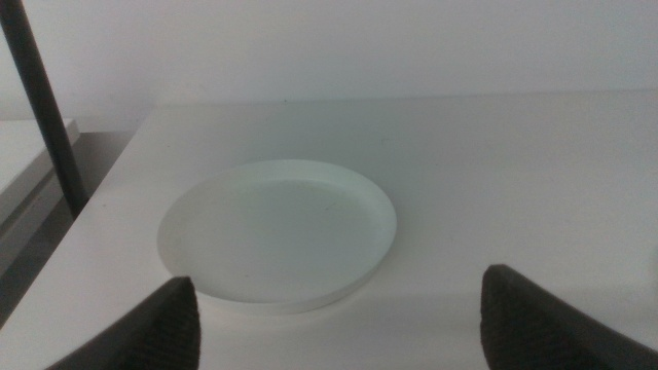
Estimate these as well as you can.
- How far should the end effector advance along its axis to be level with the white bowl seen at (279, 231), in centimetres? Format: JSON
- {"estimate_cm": 23.9}
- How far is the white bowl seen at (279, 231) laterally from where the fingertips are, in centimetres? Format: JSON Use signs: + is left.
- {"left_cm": 4.5}
